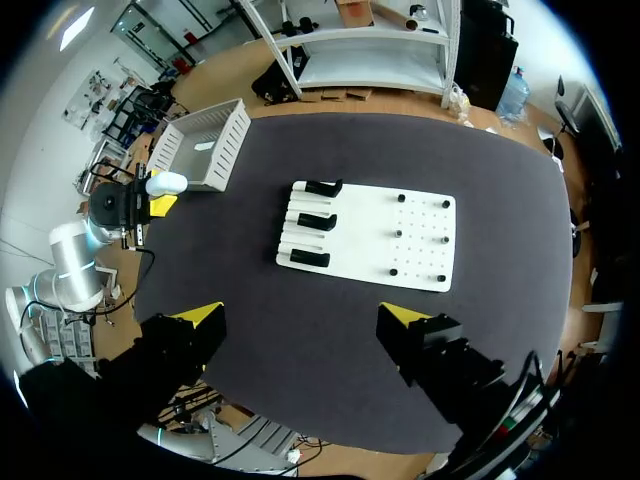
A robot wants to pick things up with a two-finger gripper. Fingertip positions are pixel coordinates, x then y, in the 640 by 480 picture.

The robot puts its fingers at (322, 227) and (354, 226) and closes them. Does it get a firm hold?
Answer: No

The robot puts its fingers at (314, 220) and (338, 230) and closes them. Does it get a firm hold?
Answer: No

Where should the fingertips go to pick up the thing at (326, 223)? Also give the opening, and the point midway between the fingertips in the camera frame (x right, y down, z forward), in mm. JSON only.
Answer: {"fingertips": [[317, 236], [322, 212]], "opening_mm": 42, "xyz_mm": [20, -15, 351]}

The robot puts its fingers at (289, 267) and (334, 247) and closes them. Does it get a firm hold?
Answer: Yes

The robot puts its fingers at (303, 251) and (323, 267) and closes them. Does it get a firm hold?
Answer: No

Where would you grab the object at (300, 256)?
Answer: [[310, 272], [315, 246]]

